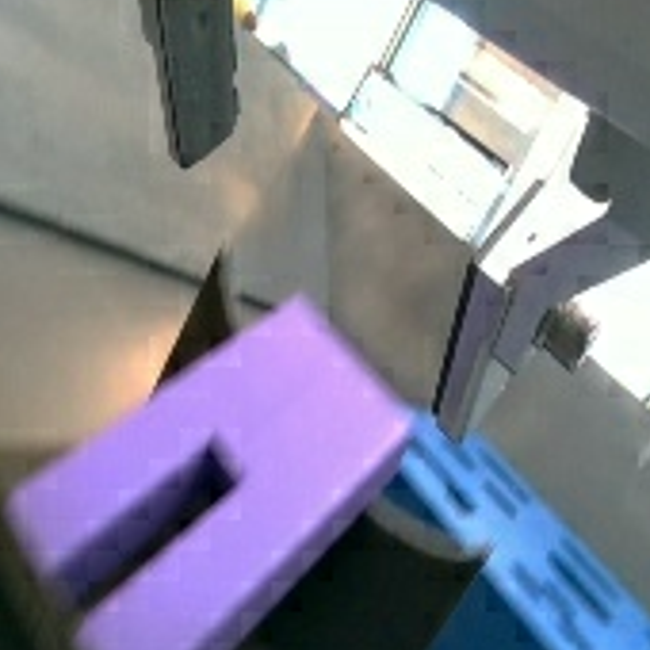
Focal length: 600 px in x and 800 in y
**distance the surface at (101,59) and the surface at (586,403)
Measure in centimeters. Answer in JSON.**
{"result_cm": 47.3}

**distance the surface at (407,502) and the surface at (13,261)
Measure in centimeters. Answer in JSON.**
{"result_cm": 21.0}

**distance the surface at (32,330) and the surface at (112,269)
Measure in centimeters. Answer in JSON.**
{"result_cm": 11.7}

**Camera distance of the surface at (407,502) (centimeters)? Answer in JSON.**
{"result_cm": 27.4}

